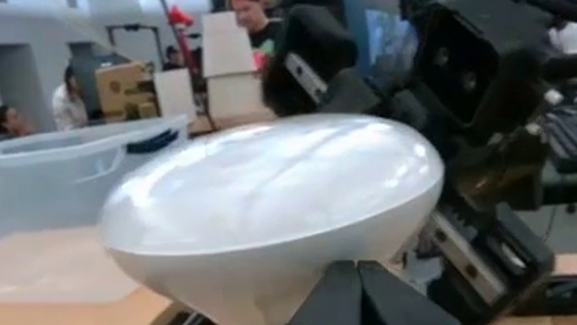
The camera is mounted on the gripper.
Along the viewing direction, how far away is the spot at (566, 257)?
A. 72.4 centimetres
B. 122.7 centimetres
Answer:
A
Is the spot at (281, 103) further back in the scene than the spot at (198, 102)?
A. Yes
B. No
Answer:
B
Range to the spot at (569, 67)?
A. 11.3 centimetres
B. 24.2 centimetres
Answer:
B
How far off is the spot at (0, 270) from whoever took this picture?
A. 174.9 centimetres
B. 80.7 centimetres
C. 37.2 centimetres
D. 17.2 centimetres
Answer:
B
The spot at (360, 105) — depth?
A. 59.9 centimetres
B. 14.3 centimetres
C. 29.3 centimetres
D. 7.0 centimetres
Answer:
C
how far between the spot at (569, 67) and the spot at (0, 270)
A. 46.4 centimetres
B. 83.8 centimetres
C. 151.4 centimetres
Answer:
B
